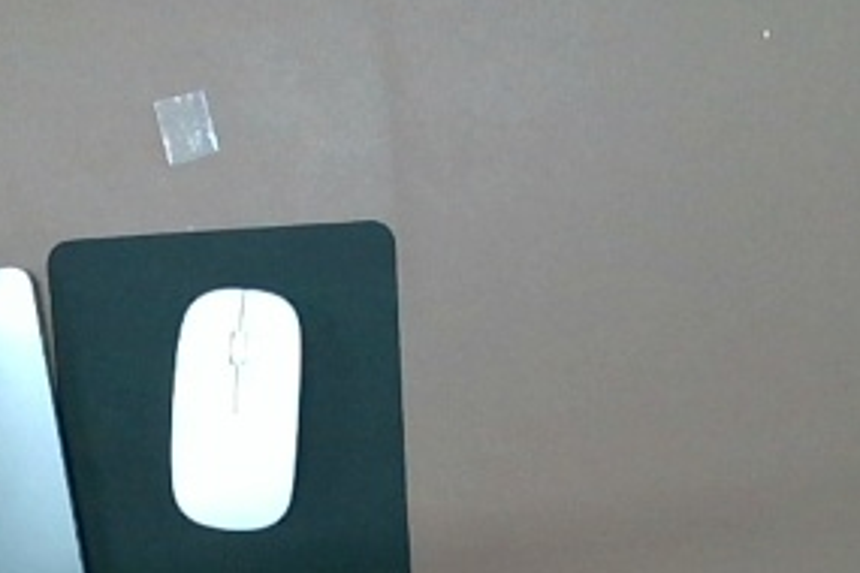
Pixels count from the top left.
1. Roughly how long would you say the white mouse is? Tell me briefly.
Roughly 11.2 centimetres.
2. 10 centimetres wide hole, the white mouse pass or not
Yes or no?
Yes.
